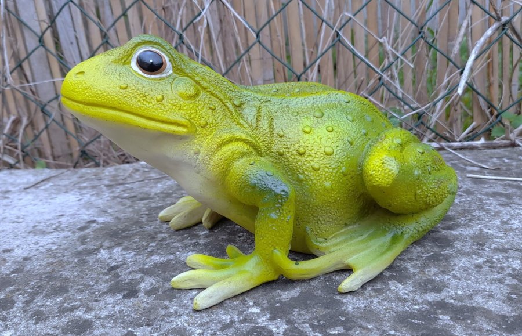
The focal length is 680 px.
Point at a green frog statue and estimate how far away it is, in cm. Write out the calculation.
Pixel: (264, 165)
Edges: (64, 81), (424, 232)
Size in pixels = √((424 - 64)² + (232 - 81)²) = 390 px
Real size ≈ 30.0 cm
Distance = focal length × real size / size in pixels = 680 × 30.0 / 390 = 52.3 cm
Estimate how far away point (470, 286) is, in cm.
50.9
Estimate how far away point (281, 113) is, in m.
0.541
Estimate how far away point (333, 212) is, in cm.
53.6
